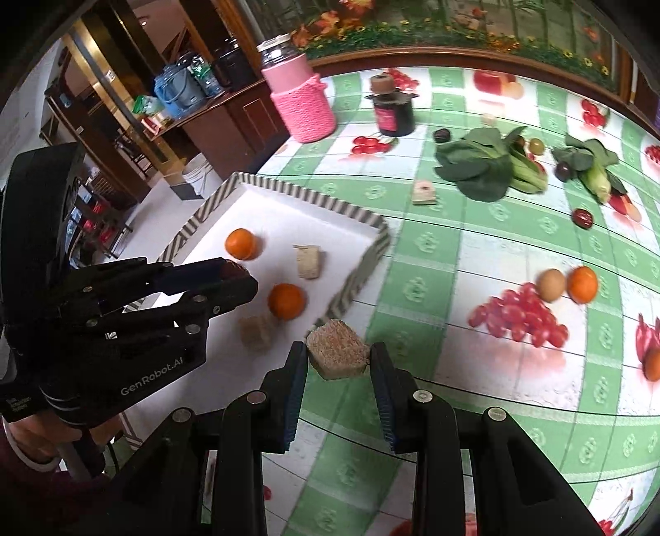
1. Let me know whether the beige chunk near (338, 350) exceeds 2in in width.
No.
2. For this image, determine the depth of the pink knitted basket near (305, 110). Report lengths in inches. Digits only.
12.1
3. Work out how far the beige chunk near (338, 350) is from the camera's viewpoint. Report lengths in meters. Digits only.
0.116
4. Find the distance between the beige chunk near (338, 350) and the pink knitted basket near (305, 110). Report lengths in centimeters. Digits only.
34.7
